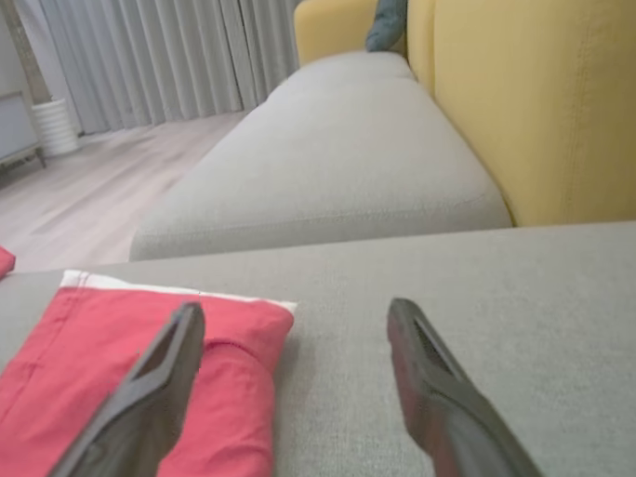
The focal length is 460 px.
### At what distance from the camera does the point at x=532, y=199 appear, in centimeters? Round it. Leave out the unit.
60

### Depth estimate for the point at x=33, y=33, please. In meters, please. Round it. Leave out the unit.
3.49

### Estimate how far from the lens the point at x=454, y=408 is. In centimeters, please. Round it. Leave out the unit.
8

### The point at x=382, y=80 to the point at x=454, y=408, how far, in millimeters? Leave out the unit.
1554

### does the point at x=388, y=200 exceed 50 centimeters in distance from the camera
Yes

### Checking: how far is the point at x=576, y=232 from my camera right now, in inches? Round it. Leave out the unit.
16

